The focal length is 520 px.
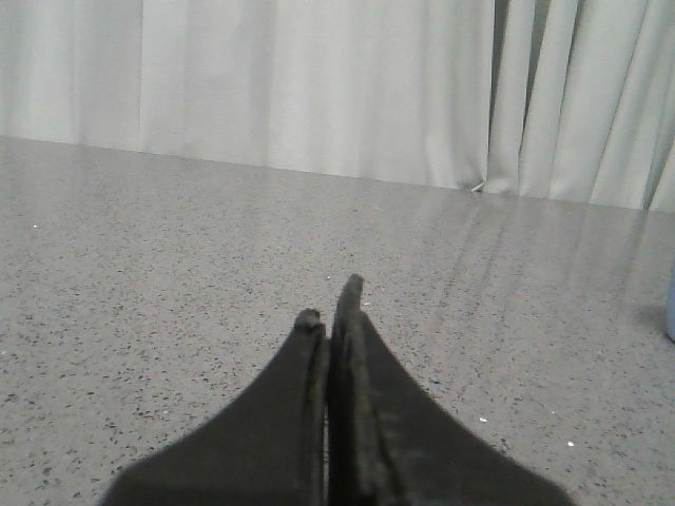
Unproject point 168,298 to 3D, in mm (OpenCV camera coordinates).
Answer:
(-116, 47, 355)

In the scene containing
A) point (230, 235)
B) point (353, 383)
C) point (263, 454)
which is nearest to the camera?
point (263, 454)

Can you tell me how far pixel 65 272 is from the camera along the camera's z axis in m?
0.373

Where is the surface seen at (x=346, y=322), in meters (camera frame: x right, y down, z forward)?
(0.002, 0.020, 0.110)

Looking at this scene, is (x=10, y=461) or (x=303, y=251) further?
(x=303, y=251)

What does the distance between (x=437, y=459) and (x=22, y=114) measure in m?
0.841

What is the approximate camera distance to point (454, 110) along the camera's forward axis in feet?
2.530

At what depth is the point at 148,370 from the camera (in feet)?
0.907

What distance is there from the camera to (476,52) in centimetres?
73.6

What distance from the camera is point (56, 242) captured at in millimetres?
419

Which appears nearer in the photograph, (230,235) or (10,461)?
(10,461)

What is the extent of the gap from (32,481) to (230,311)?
16.0cm

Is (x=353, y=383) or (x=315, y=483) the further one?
(x=353, y=383)

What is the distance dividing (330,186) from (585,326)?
0.408m

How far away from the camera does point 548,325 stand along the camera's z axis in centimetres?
39.2

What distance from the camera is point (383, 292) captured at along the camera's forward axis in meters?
0.410

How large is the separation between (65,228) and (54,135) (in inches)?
14.58

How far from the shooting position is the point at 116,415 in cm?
24.2

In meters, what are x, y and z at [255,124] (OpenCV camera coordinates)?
(-0.122, -0.155, 0.765)

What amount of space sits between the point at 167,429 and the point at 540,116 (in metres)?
0.723

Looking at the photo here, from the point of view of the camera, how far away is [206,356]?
296 millimetres

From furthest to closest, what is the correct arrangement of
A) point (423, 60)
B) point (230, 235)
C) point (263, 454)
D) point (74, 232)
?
point (423, 60) > point (230, 235) > point (74, 232) > point (263, 454)

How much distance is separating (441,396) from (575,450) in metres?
0.069
